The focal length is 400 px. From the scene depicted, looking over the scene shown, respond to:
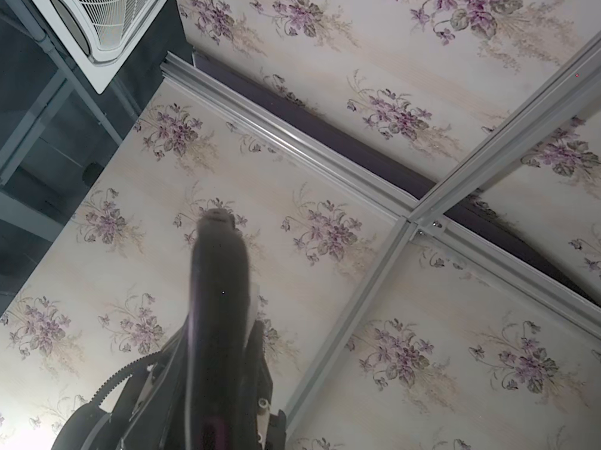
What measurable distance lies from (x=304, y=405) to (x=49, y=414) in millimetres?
464

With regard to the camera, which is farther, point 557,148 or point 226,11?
point 226,11

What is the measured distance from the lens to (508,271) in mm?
758

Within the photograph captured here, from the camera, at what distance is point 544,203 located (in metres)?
0.69

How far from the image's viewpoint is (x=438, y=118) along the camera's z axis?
2.154ft

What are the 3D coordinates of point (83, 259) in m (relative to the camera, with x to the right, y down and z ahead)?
(-0.423, 0.061, 0.712)

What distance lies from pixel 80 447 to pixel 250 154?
0.61 m

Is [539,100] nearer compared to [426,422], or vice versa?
[539,100]

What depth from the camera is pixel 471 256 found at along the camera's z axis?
0.76 meters

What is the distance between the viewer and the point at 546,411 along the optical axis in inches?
29.04

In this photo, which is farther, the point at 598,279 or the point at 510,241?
the point at 510,241

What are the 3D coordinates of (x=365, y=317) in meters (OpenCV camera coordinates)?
(0.106, 0.154, 0.749)

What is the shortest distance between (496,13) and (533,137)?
0.13 meters

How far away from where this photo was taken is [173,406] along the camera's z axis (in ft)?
0.69

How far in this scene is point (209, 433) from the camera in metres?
0.07

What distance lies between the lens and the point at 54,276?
0.70 meters

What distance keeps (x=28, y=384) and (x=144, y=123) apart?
0.53 metres
